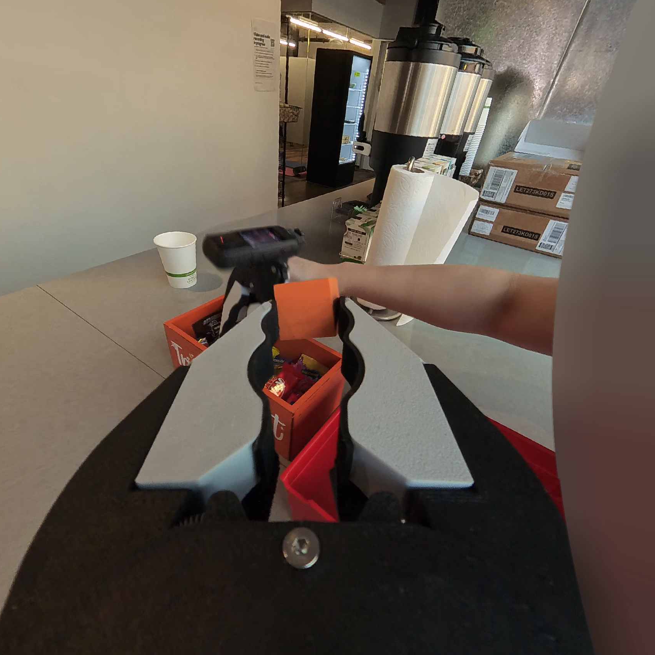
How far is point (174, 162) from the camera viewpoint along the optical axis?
2.22 meters

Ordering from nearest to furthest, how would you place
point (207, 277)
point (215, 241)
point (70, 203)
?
point (215, 241) → point (207, 277) → point (70, 203)

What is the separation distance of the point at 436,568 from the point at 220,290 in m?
0.75

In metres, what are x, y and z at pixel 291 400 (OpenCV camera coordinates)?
(-0.052, 0.102, 0.431)

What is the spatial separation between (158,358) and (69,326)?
0.21 m

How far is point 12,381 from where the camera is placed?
45.3cm

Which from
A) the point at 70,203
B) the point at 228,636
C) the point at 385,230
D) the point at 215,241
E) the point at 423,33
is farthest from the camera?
the point at 70,203

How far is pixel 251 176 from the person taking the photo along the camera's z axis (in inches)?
114.23

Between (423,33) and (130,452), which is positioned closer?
(130,452)

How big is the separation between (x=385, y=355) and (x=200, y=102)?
282.7 cm

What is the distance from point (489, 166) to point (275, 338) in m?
1.26

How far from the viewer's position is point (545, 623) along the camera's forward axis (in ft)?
0.15

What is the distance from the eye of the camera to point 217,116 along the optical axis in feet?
7.74

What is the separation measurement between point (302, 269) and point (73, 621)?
1.384 ft

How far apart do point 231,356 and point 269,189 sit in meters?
3.47

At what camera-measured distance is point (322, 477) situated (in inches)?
15.23

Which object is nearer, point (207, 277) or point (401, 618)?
point (401, 618)

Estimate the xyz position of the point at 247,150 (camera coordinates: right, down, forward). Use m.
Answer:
(-0.725, -1.577, 2.750)

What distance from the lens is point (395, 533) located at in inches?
2.06

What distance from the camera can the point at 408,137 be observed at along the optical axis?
3.413 ft

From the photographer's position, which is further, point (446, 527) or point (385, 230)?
point (385, 230)

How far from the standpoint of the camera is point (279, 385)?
1.424 ft

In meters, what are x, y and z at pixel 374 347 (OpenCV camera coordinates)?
(0.015, 0.007, 0.102)
